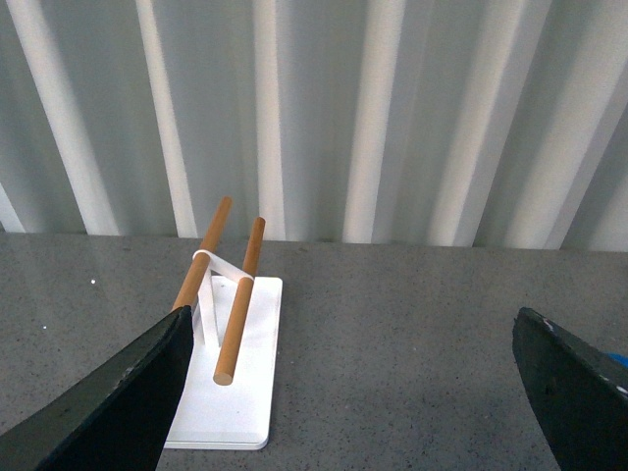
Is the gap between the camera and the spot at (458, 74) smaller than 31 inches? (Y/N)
Y
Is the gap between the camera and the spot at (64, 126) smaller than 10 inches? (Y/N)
N
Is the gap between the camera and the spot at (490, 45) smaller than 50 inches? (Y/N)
Y
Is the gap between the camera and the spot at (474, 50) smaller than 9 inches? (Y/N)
N
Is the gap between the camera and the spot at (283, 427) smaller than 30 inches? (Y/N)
Y
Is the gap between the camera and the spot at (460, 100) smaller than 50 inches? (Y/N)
Y
